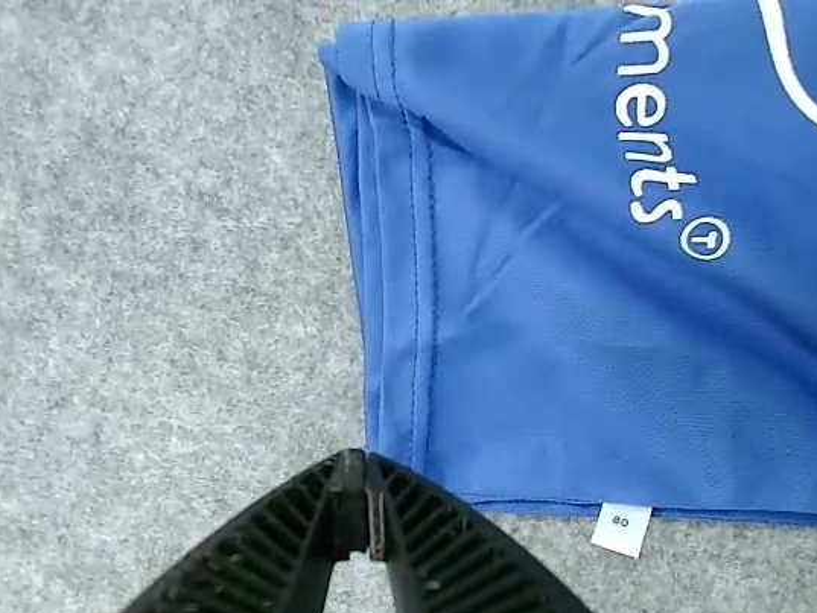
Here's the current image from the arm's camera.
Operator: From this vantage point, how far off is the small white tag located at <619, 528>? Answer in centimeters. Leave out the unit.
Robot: 21.5
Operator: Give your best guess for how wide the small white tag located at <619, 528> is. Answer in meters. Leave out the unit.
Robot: 0.014
